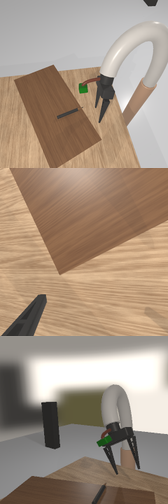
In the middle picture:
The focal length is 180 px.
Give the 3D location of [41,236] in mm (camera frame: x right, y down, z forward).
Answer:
(-57, -21, 246)

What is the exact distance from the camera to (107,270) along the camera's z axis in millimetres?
201

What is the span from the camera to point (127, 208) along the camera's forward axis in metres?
0.17

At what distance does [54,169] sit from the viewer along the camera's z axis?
21.1cm

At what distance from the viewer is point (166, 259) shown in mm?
164

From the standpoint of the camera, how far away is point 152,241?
16.7 cm

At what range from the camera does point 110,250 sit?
0.636 feet

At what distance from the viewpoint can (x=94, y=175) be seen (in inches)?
7.26

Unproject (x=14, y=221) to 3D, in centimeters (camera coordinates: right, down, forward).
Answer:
(-10.1, -4.6, 27.0)

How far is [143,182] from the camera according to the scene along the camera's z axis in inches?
6.26

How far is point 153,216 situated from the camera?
161mm
